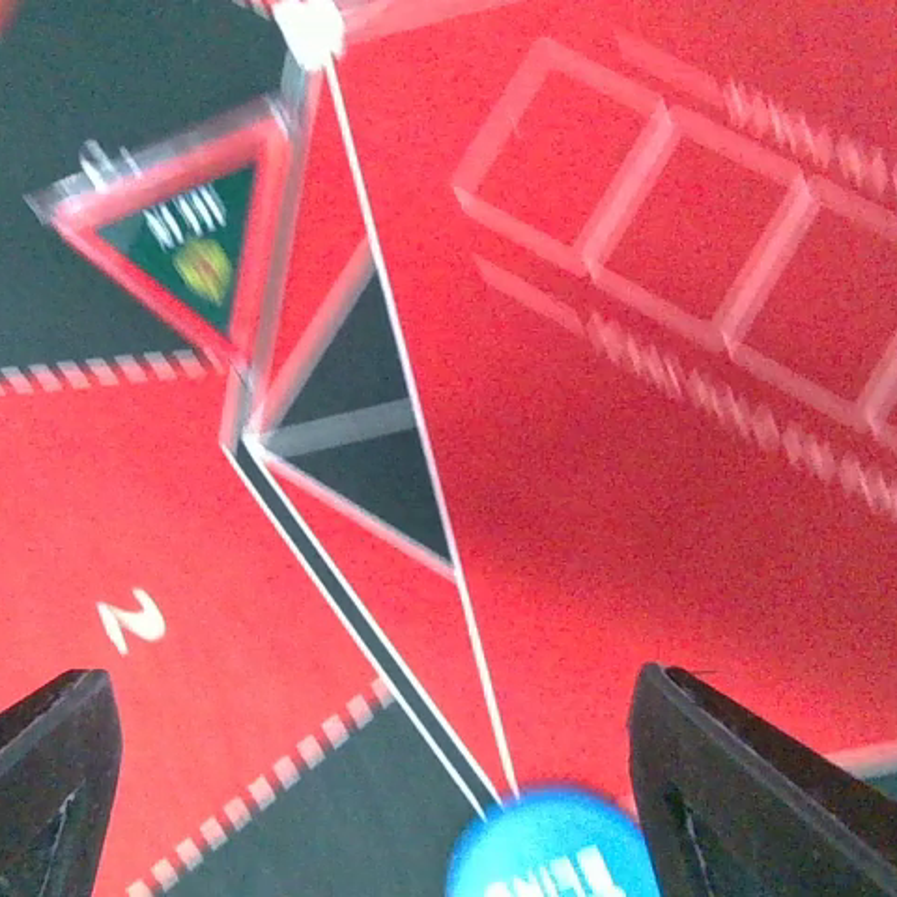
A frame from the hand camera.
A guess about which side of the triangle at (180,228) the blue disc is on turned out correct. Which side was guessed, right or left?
Right.
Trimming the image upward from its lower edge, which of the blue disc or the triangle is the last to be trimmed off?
The triangle.
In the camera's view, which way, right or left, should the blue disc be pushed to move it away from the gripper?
Right.
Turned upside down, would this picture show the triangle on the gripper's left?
No.
